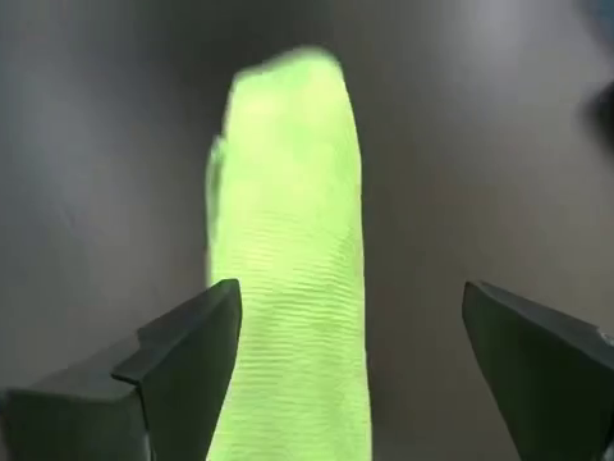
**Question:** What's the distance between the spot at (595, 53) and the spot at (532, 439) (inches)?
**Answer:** Roughly 9.9 in

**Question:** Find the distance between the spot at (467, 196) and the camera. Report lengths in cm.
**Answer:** Roughly 19.8 cm

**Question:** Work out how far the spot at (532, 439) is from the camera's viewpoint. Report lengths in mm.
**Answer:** Roughly 77 mm

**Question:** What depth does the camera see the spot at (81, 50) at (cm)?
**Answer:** Roughly 19.3 cm

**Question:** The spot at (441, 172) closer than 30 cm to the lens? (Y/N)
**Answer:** Y

